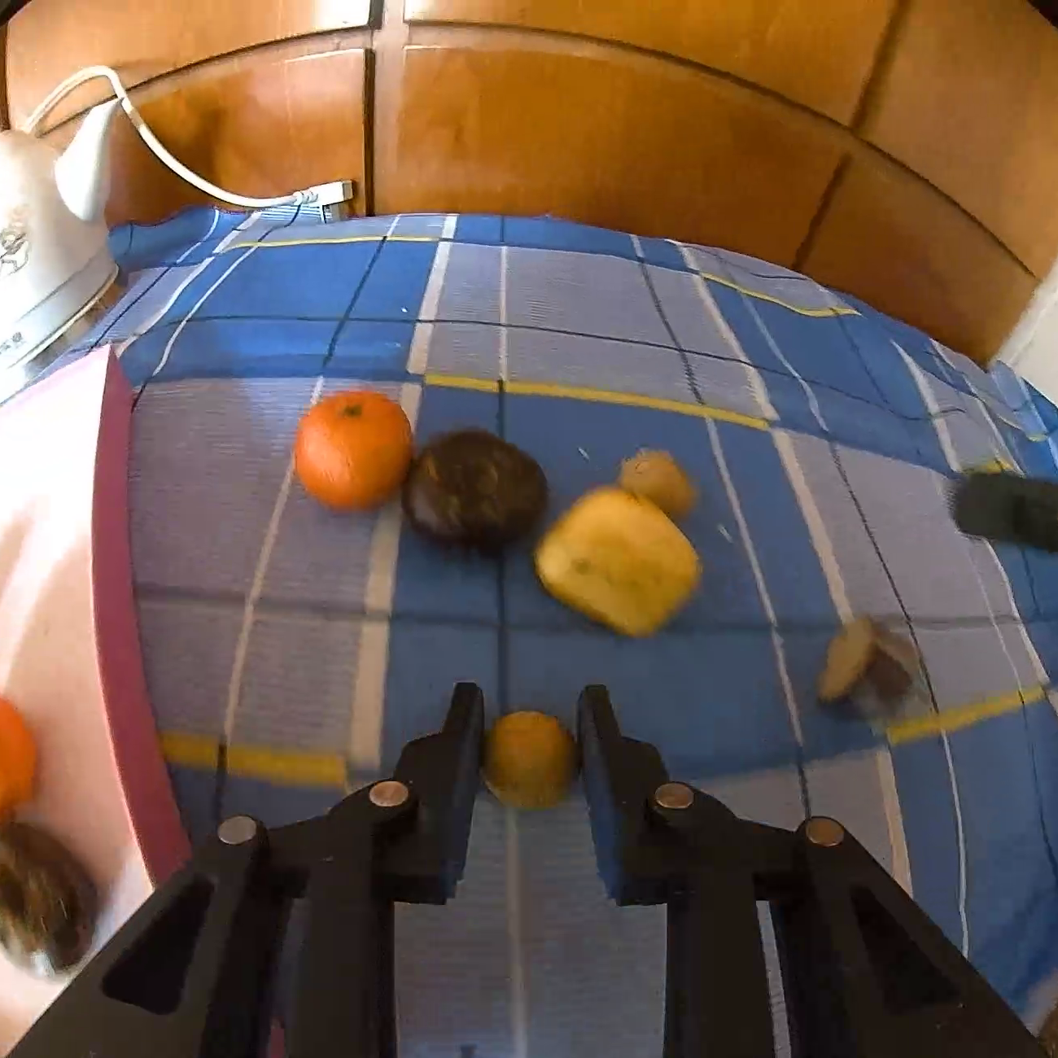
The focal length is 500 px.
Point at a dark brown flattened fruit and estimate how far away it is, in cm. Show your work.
Position in the image: (475, 499)
Endpoints: (411, 460), (539, 524)
Apparent size = sqrt((539 - 411)**2 + (524 - 460)**2) = 143 px
Actual size ~ 4.4 cm
Depth = focal length * actual size / apparent size = 500 * 4.4 / 143 = 15.4 cm
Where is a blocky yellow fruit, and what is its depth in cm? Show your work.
Position in the image: (618, 562)
Endpoints: (565, 512), (671, 617)
Apparent size = sqrt((671 - 565)**2 + (617 - 512)**2) = 149 px
Actual size ~ 4.5 cm
Depth = focal length * actual size / apparent size = 500 * 4.5 / 149 = 15.1 cm
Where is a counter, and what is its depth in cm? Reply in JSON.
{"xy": [695, 343], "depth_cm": 25.0}
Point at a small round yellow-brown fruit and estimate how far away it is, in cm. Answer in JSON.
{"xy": [530, 759], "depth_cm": 10.4}
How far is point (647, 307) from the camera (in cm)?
26.3
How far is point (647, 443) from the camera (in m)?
0.20
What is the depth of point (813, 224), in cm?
32.5
